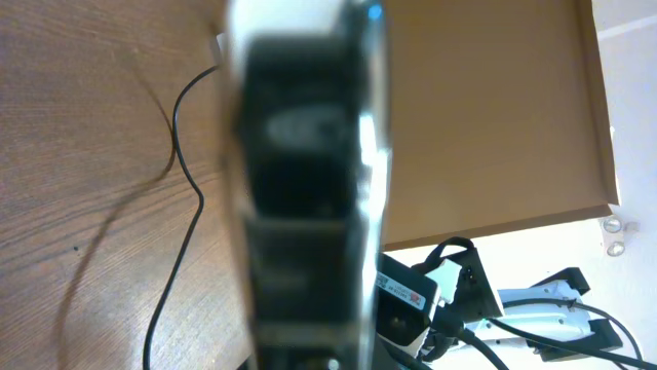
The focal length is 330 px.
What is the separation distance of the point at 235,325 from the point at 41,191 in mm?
265

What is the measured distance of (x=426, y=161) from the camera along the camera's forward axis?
0.933 meters

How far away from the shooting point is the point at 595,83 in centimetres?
82.8

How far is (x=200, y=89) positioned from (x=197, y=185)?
152 mm

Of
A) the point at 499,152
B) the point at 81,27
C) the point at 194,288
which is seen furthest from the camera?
the point at 499,152

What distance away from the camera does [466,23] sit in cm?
85.0

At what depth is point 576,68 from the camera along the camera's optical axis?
0.833m

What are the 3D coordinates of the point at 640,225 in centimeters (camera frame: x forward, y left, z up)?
(237.1, -223.6, -28.5)

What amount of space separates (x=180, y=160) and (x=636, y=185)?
304.5cm

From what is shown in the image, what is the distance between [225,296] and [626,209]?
2.994 metres

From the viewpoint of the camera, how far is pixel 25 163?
22.5 cm

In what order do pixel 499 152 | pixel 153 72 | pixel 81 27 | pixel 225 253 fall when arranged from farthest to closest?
pixel 499 152
pixel 225 253
pixel 153 72
pixel 81 27

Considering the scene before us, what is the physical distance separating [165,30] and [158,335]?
0.365m

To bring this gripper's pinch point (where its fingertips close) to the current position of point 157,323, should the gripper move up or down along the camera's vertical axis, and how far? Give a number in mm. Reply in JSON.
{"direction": "down", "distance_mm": 91}

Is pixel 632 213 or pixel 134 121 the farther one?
pixel 632 213

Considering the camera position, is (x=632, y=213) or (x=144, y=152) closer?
(x=144, y=152)

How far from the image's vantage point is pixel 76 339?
22.9cm

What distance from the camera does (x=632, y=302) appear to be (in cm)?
247.1

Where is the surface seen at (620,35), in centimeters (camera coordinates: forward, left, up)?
(217.6, -192.1, 99.0)

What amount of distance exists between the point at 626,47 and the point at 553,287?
8.803 ft

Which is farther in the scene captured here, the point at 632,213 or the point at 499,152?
the point at 632,213

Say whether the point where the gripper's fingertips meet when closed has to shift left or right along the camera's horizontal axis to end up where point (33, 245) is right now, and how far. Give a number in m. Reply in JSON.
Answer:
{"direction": "left", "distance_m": 0.194}

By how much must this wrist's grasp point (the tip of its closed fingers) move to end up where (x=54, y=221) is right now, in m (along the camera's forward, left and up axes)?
(0.139, 0.194, 0.008)

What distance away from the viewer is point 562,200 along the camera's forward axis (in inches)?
35.71

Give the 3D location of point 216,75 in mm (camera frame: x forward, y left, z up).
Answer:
(533, 181, 177)

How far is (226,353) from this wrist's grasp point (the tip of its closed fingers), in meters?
0.350

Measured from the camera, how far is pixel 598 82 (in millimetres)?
825
